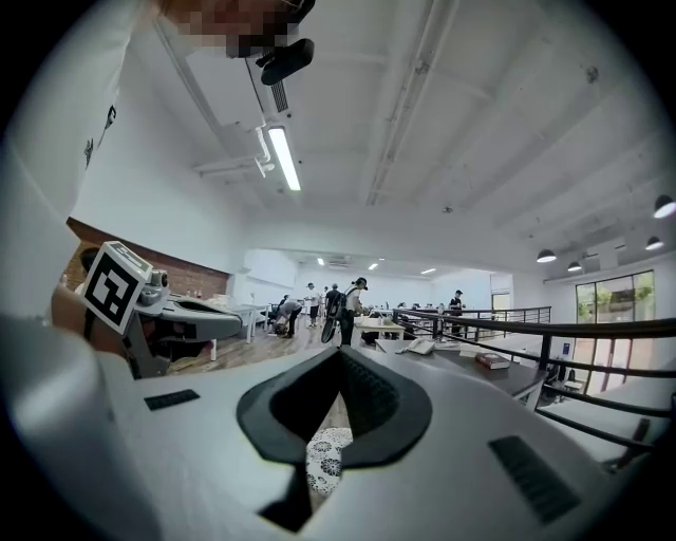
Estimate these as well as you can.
Looking through the camera, the spot at pixel (262, 262) is about 4.66 m away.
The depth of the spot at pixel (268, 350) is 2.74 m.
A string stretched from the spot at pixel (209, 210) to the spot at pixel (373, 156) would measure 2.99 m.
In this image, the depth of the spot at pixel (221, 287) is roughly 3.00 m.
The depth of the spot at pixel (373, 156) is 2.29 m.
Checking the spot at pixel (417, 188) against the spot at pixel (337, 155), the farther from the camera turns out to be the spot at pixel (417, 188).
The range from the camera to the spot at pixel (209, 210) is 2.29 m.
A string stretched from the spot at pixel (337, 155) to the spot at pixel (268, 350) would measure 3.79 m.
